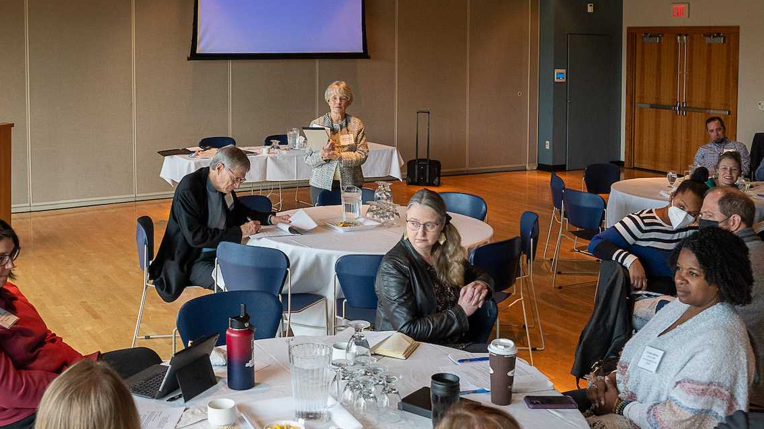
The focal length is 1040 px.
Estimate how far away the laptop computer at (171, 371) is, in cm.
350.6
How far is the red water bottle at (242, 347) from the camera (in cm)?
353.7
